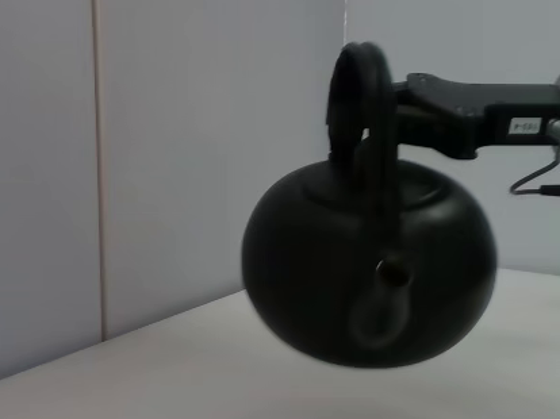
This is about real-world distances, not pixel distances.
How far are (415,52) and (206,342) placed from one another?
1.462 ft

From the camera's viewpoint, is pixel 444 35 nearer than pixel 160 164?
No

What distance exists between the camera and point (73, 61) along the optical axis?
608mm

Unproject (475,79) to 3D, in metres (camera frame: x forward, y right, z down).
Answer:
(0.898, 0.211, -0.141)

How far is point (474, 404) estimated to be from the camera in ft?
1.732

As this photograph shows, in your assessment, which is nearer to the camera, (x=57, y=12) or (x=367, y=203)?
(x=367, y=203)

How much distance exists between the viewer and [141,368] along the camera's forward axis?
59.4 centimetres

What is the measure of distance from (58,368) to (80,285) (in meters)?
0.068

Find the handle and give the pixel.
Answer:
[357,100]

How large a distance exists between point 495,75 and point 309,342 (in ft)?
1.969

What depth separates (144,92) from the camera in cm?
67.4

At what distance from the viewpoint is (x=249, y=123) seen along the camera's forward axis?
81.0 cm

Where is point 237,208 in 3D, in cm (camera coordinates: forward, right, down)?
(80.5, -4.2, -0.1)

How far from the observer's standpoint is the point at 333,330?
0.354m

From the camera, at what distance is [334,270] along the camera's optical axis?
34.7cm

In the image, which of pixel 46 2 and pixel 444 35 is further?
pixel 444 35

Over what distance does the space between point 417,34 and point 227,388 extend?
1.706ft

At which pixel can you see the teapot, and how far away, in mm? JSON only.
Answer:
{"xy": [369, 280], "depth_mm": 344}

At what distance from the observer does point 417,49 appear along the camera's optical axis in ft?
3.035
